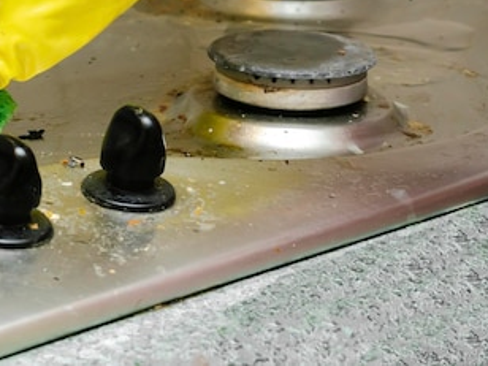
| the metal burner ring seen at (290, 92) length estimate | 77 mm |
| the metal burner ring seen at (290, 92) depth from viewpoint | 1186 mm |
